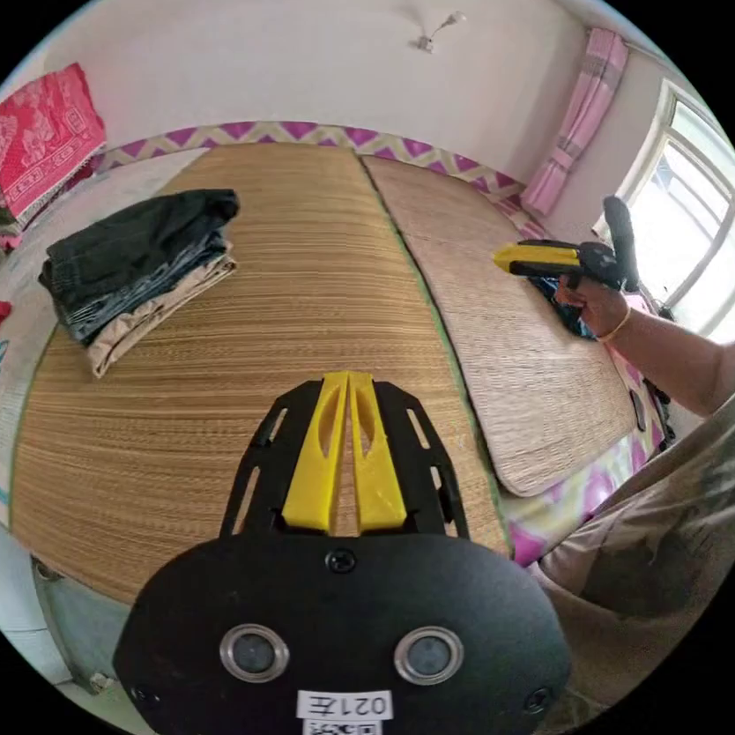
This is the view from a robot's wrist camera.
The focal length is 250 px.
From where this photo was taken, how far away is point [475, 168]? 1453 millimeters.
Along the viewing direction, how far away is point [447, 185]? 1285 millimeters.
What depth does the camera see point [483, 316] at? 612 millimeters.
I need to know which is nearer the camera, point [464, 161] or point [443, 376]. Point [443, 376].
What depth would a depth sensor at the camera report for point [168, 266]? 348 millimeters.
How far into the scene is point [152, 315], counting from the camera? 358 millimeters.
